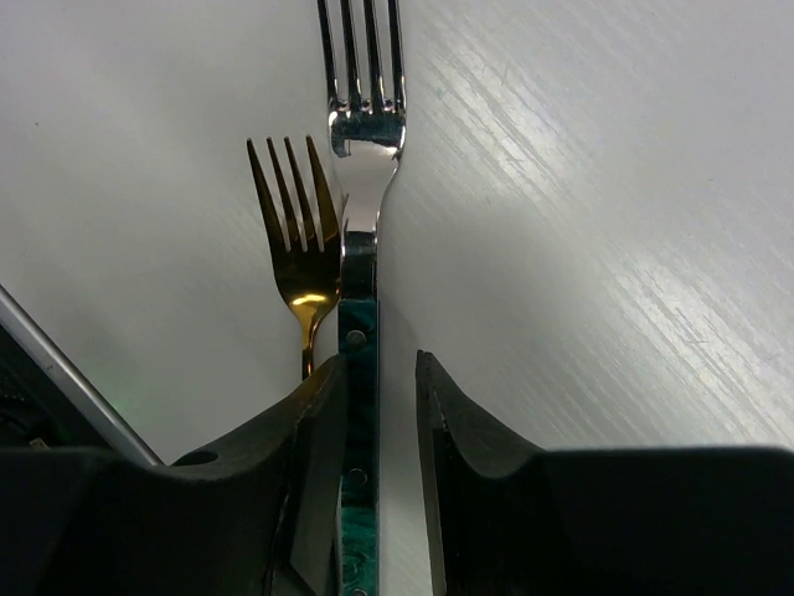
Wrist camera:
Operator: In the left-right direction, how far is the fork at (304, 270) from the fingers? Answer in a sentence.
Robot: My estimate is 2.5 cm to the left.
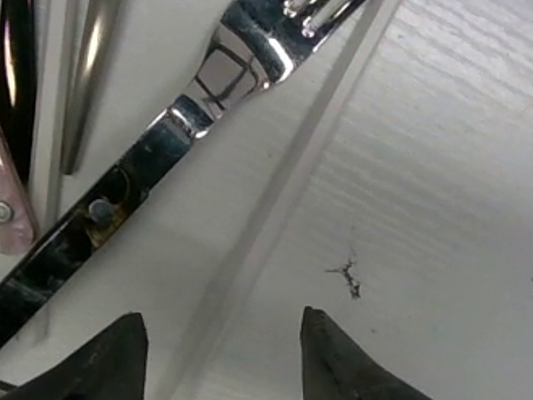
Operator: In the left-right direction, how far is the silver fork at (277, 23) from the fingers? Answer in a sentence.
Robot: My estimate is 1.4 cm to the right.
